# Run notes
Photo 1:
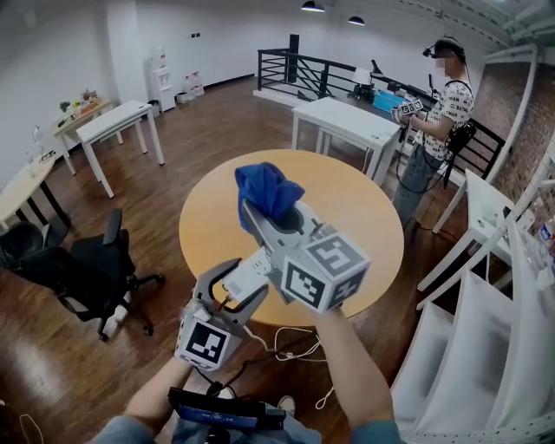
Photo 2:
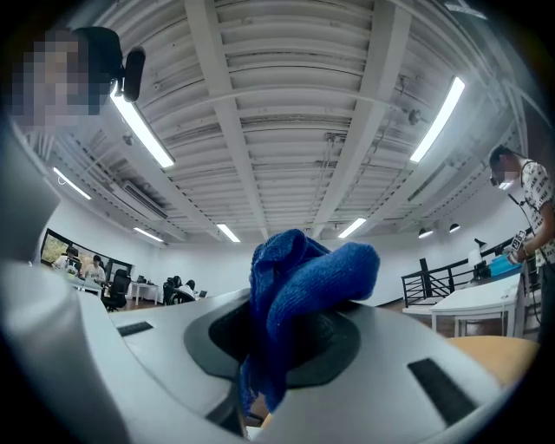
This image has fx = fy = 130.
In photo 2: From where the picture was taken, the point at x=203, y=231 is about 4.29 meters away.
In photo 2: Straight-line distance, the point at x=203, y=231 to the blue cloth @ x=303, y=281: 4.99 meters.
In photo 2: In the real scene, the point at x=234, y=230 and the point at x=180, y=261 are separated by 2.31 meters, point to point.
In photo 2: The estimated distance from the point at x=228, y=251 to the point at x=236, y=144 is 3.41 meters.
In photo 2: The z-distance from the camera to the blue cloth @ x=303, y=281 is 0.07 meters.
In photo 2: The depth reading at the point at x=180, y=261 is 3.88 meters.
